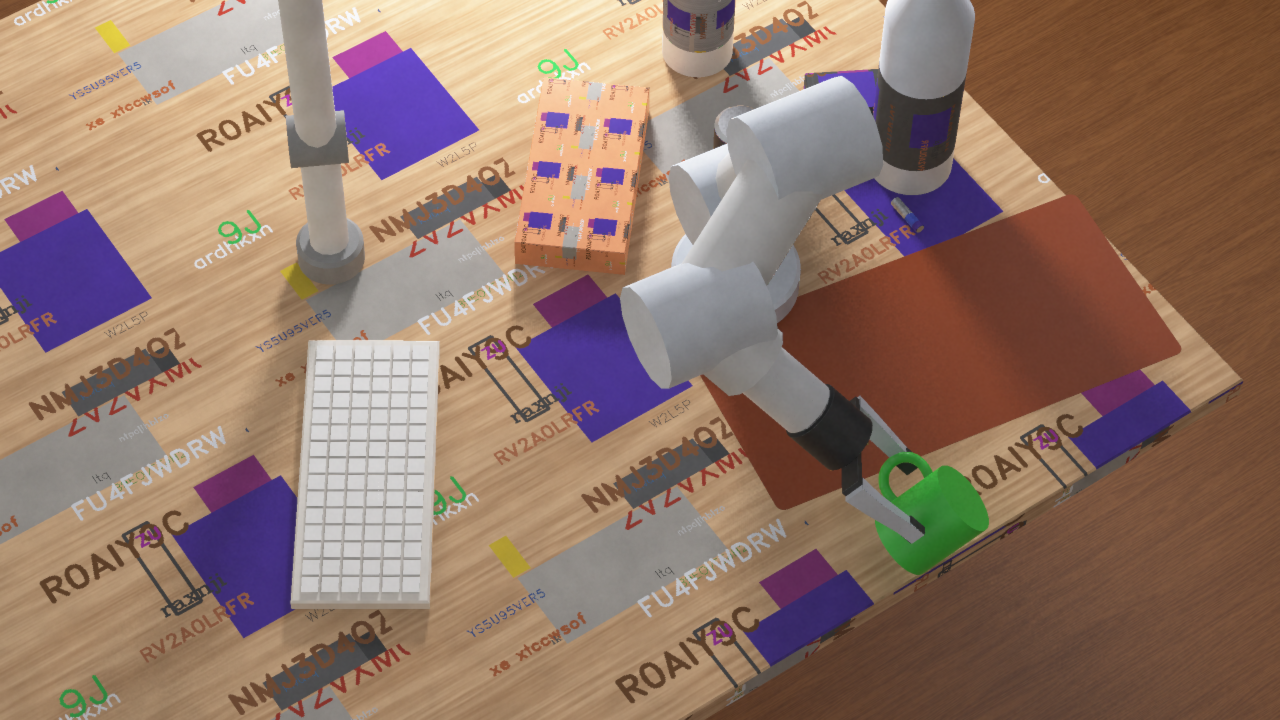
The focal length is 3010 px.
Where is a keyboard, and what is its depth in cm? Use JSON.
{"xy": [367, 476], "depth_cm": 290.2}
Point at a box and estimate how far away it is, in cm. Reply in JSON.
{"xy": [582, 176], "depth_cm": 308.5}
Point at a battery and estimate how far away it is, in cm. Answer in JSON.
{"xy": [907, 215], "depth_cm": 309.7}
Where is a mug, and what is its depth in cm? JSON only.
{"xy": [936, 510], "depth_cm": 277.3}
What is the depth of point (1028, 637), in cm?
377.6
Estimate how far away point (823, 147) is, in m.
2.68
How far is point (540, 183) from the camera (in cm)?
307.9
